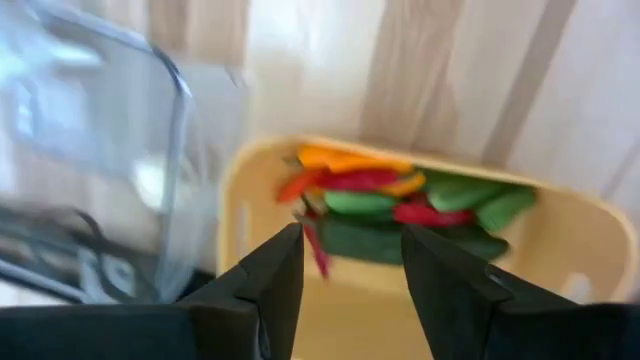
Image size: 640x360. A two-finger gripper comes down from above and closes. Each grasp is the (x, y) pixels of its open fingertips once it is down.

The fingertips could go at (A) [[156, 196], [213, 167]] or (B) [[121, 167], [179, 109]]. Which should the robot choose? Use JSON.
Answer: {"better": "A", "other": "slips"}

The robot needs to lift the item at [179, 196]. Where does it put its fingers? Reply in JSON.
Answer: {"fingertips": [[159, 137], [194, 209]]}

